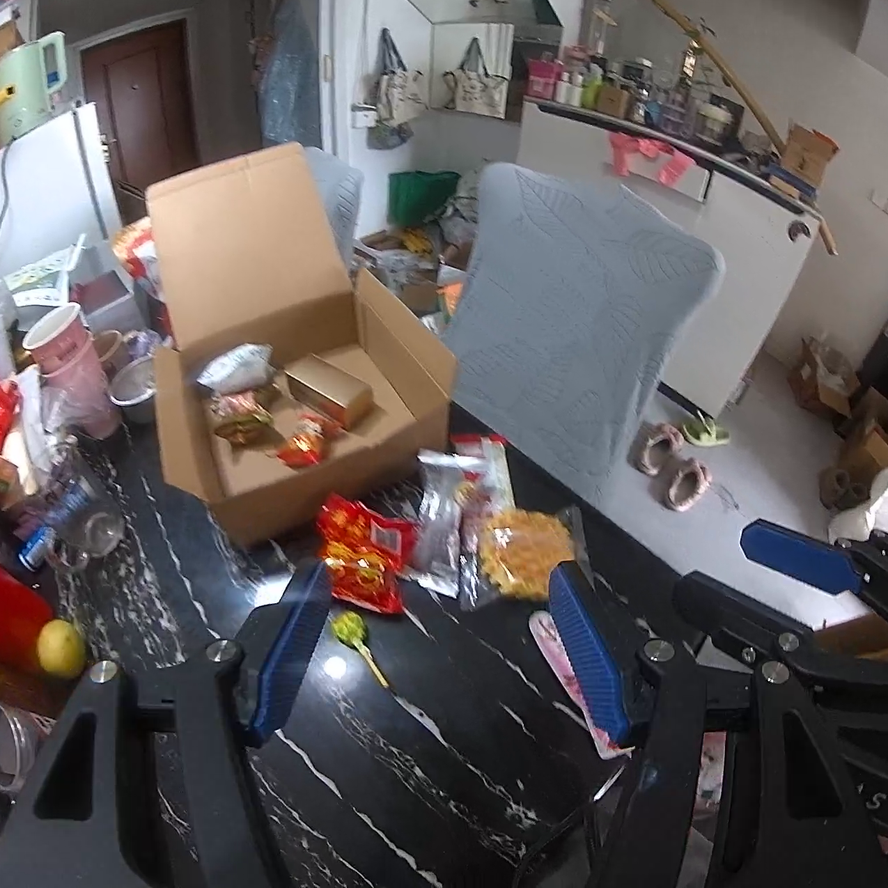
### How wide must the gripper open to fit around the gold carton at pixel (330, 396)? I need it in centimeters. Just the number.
5.3

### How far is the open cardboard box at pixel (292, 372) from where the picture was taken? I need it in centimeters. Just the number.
46.9

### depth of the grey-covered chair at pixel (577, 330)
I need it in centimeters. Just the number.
66.1

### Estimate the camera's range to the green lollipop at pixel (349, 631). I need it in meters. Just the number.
0.317

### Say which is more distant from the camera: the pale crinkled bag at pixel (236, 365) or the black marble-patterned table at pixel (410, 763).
pale crinkled bag

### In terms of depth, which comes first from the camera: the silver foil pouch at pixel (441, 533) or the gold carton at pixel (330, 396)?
silver foil pouch

